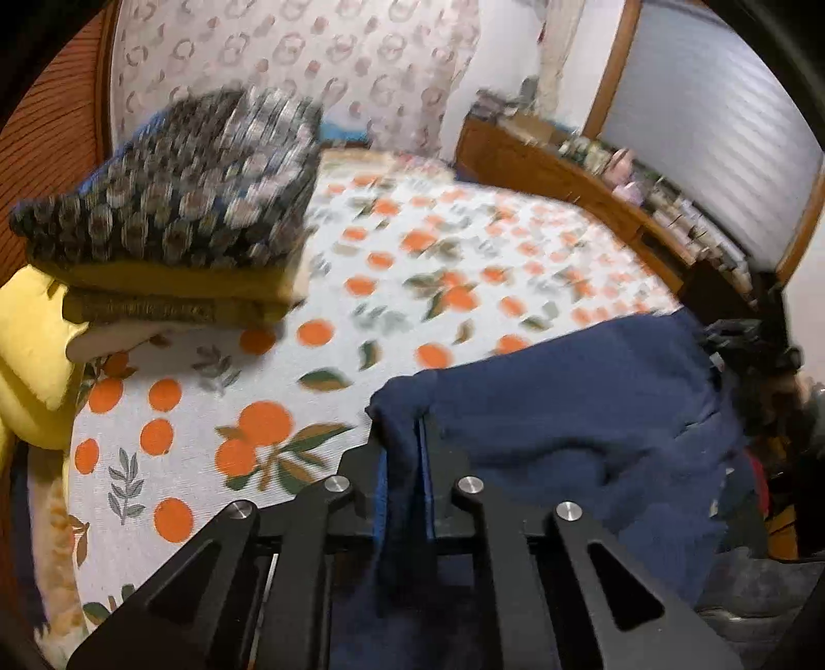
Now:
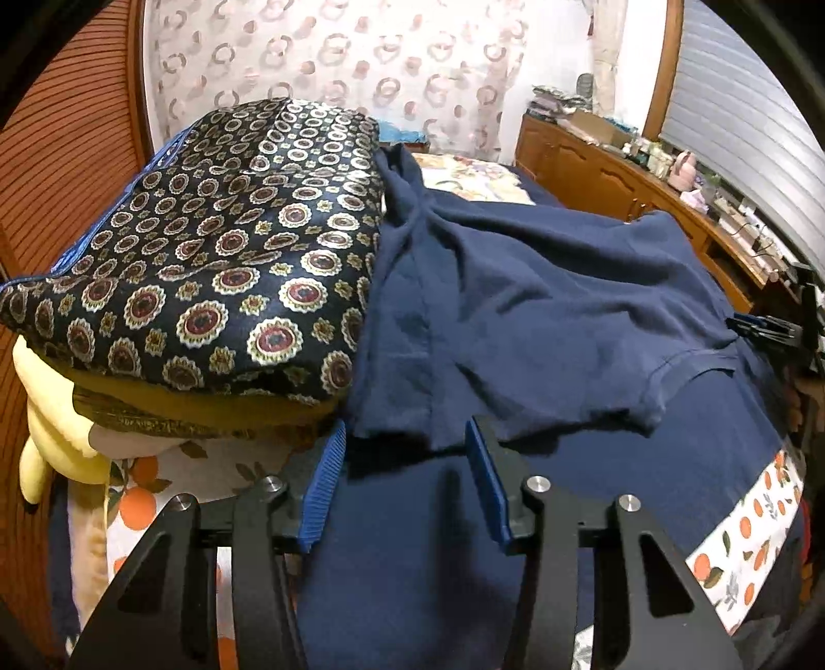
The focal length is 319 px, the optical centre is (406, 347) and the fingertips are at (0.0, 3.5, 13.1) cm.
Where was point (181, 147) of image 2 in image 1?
[160, 122]
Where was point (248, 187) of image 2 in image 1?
[219, 150]
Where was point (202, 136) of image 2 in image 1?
[178, 115]
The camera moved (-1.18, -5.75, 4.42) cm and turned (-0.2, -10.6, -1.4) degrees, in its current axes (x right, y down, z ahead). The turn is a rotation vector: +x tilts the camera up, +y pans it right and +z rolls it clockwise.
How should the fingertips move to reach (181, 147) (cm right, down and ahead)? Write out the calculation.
Same point in image 1: (160, 122)
Lens distortion: too large to triangulate
Depth ≈ 16.7 cm
Right of the camera ≈ -18.0 cm
Down from the camera ≈ -16.1 cm
From the fingertips = (right, down, depth) − fingertips = (-18.0, -16.1, 16.7) − (0.0, 3.5, 13.1) = (-18.0, -19.6, 3.6) cm
Would closing now pinch that exact spot? no
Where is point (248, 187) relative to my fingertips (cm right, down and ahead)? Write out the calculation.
Same point in image 1: (219, 150)
Lens distortion: too large to triangulate
Depth ≈ 14.1 cm
Right of the camera ≈ -8.6 cm
Down from the camera ≈ -8.7 cm
From the fingertips = (right, down, depth) − fingertips = (-8.6, -8.7, 14.1) − (0.0, 3.5, 13.1) = (-8.6, -12.2, 1.0) cm
Would closing now pinch that exact spot? no
